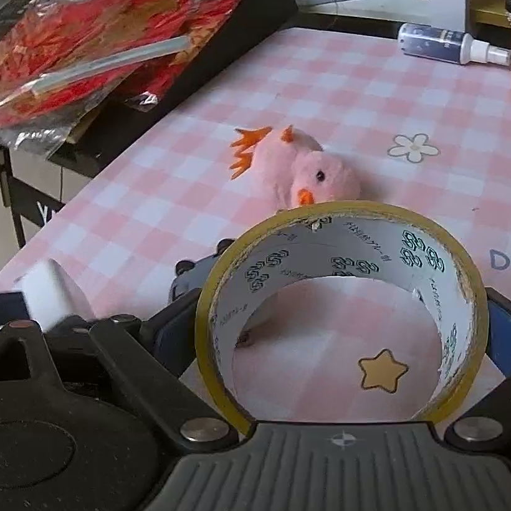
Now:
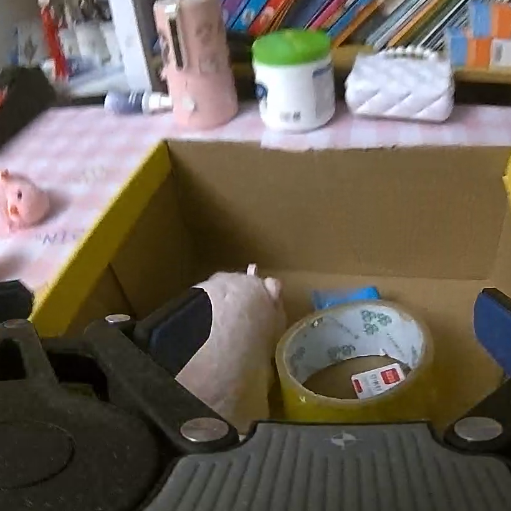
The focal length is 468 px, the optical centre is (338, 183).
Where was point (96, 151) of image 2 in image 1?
[403, 108]
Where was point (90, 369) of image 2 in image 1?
on the gripper
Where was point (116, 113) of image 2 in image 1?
[414, 54]
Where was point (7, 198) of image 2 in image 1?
[293, 174]
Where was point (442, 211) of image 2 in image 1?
out of view
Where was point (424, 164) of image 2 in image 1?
out of view
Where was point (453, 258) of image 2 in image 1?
out of view
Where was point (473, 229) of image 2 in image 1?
out of view
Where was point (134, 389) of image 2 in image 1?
on the gripper
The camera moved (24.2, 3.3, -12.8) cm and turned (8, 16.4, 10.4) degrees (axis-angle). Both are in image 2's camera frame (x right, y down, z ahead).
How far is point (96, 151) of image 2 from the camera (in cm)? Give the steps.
Same point in image 1: (403, 108)
Lens distortion: too large to triangulate
Estimated depth ≈ 54.1 cm
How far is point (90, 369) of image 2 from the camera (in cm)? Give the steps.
Same point in image 1: it moves with the camera, so can't triangulate
Estimated depth ≈ 7.8 cm
